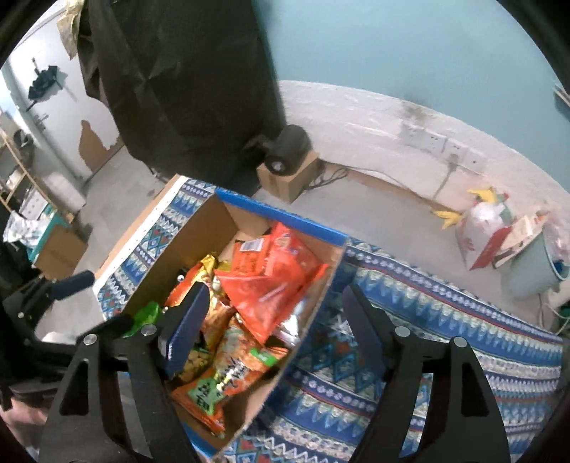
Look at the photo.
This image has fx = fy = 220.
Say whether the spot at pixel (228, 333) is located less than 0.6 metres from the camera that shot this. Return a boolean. True
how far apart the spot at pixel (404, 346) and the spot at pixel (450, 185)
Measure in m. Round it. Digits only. 0.86
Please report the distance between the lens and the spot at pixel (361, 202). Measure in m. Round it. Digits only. 0.85
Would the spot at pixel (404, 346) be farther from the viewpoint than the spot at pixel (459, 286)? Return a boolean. False
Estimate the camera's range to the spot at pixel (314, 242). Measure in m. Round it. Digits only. 0.29
